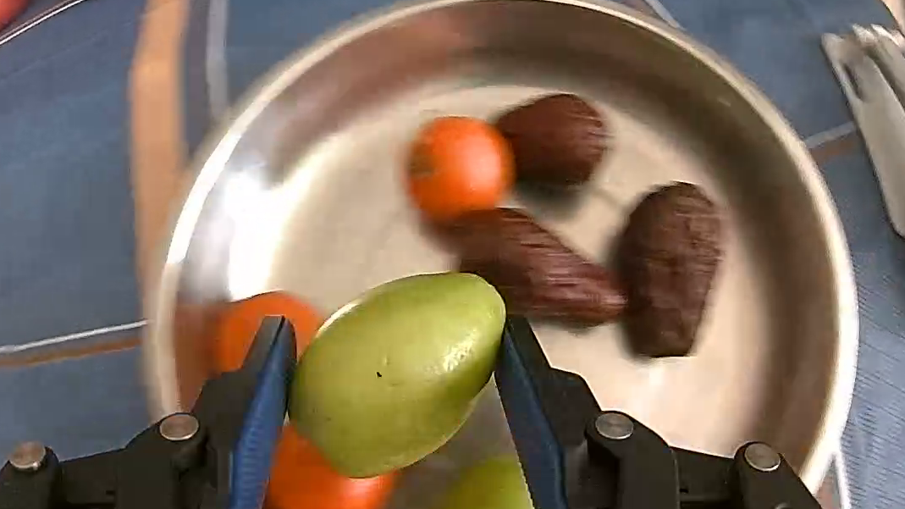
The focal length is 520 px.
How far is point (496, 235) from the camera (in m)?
0.151
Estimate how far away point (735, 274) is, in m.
0.157
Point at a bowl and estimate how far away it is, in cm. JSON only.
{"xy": [800, 158], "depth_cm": 13.9}
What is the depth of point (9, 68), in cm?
27.0
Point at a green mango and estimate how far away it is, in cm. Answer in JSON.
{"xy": [397, 369], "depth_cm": 9.6}
